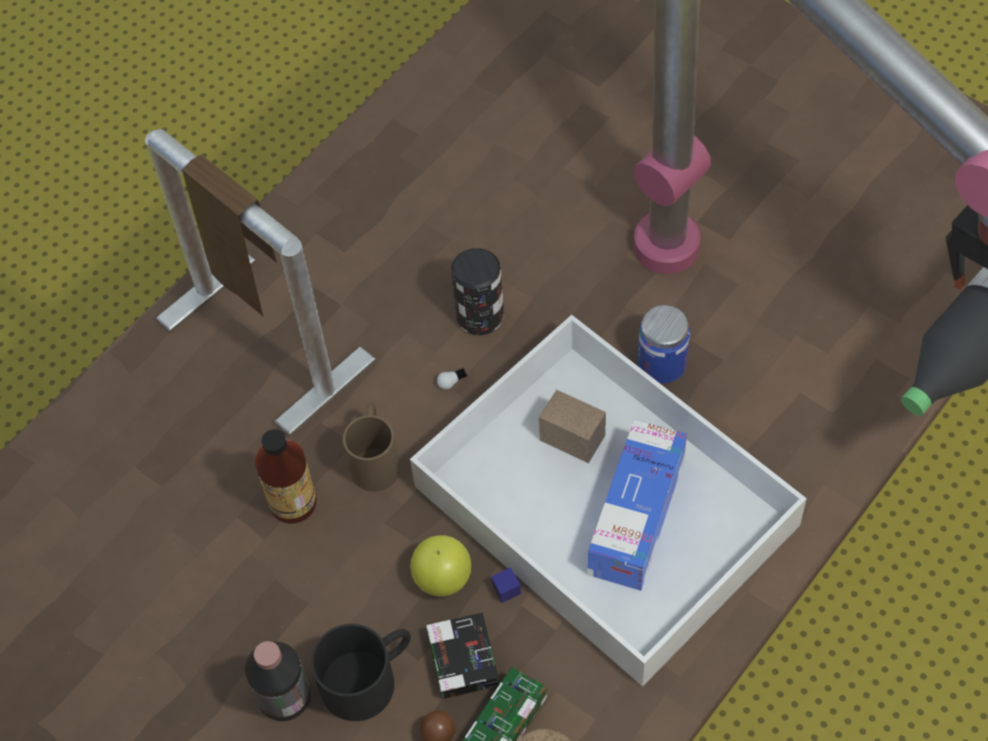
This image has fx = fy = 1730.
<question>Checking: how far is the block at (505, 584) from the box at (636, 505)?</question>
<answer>Estimated: 0.19 m.</answer>
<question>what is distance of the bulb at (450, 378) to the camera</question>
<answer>The bulb at (450, 378) sits about 2.32 m away.</answer>
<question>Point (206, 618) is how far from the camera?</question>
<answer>2.18 m.</answer>
